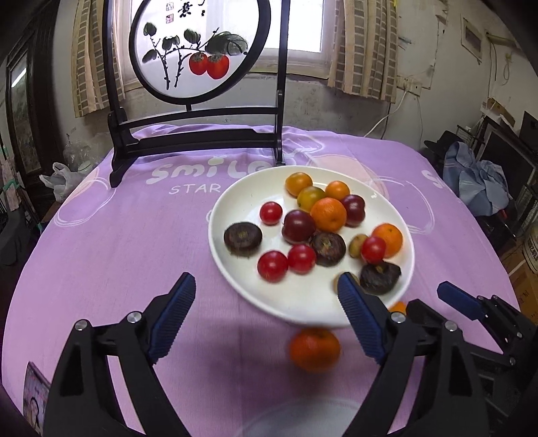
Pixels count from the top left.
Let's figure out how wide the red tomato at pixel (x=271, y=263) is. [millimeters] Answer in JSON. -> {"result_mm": 29}
